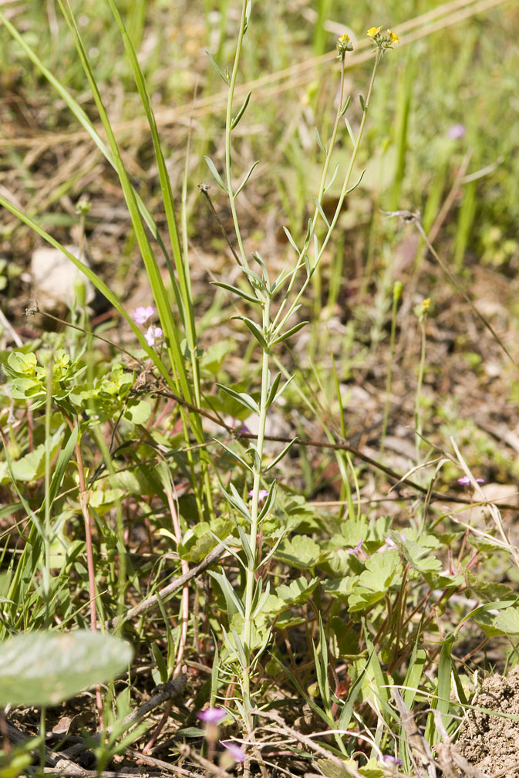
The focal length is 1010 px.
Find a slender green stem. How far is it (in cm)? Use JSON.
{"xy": [254, 517], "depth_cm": 38.3}
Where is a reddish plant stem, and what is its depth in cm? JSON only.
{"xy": [89, 554], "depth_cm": 41.9}
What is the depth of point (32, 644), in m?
0.324
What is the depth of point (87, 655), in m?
0.319
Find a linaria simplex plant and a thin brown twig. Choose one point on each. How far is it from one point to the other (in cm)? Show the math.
Linaria simplex plant: at (271, 337), depth ≈ 39.7 cm
Thin brown twig: at (170, 586), depth ≈ 42.1 cm
Gap across the image ≈ 11.0 cm
Depth gap = 42.1 - 39.7 = 2.4 cm
Straight-line distance = √(gap across the image² + depth gap²) = √(11.0² + 2.4²) = 11.3 cm
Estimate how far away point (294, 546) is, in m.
0.425
